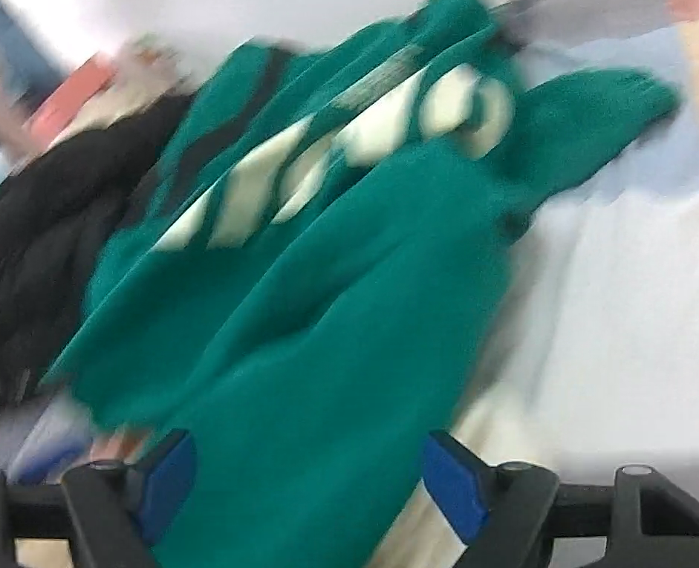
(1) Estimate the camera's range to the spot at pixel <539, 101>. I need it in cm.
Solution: 42.7 cm
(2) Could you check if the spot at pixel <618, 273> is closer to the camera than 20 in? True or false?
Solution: true
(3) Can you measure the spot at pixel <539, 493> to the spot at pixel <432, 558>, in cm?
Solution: 19.7 cm
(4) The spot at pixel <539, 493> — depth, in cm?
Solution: 8.5 cm
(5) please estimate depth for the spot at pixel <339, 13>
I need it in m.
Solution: 1.752 m
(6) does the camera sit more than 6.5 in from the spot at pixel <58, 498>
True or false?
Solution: false
